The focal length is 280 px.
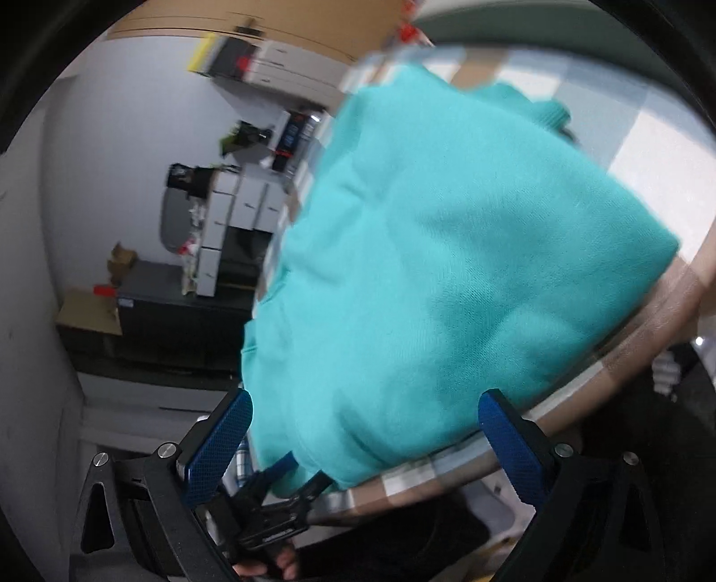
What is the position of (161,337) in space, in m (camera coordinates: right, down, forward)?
(-1.609, 0.200, 1.753)

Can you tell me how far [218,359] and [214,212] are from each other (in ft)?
4.740

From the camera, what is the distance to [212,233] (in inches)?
57.33

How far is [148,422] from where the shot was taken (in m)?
2.328

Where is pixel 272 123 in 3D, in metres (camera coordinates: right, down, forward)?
(-0.624, -1.280, 1.477)

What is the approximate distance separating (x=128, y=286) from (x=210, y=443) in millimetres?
2246

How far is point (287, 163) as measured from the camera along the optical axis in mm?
1197

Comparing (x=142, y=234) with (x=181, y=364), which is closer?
(x=142, y=234)

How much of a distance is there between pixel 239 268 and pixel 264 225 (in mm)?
647

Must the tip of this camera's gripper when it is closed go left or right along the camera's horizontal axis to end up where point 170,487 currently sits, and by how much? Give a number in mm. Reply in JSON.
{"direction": "left", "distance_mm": 51}

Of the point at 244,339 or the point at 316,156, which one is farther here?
the point at 244,339

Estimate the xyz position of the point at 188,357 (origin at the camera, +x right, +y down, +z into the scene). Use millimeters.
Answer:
(-1612, 411, 2136)

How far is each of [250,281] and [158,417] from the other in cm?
220.6

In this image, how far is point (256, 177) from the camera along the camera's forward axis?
1.362 metres

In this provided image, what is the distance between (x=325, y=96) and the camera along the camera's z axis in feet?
3.558

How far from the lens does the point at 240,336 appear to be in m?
2.067

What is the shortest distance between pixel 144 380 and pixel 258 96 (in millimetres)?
2756

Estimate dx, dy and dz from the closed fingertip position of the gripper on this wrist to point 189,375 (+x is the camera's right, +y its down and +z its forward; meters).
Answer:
(-1.741, 0.594, 2.157)

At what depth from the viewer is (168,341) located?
1801mm

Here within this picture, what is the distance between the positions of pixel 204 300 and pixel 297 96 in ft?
4.953

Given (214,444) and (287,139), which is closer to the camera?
(214,444)

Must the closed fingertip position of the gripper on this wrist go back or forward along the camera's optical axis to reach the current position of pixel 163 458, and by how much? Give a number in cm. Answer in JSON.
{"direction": "back", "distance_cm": 7.3}

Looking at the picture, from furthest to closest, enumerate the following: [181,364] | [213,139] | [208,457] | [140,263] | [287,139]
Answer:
[181,364], [140,263], [213,139], [287,139], [208,457]

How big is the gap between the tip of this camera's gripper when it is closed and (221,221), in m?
1.669

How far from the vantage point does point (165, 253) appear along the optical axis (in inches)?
71.24

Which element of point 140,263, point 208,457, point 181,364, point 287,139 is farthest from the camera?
point 181,364

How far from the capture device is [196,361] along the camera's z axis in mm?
2205
